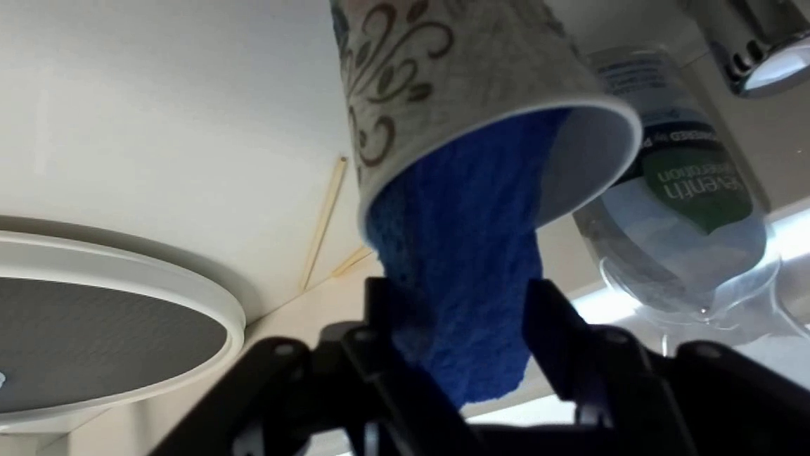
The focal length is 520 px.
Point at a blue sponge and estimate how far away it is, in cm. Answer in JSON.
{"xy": [452, 213], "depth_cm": 15.0}
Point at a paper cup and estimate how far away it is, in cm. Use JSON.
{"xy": [458, 64], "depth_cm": 12.8}
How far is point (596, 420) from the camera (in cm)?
10.6
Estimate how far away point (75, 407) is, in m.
0.659
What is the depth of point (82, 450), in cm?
86.9
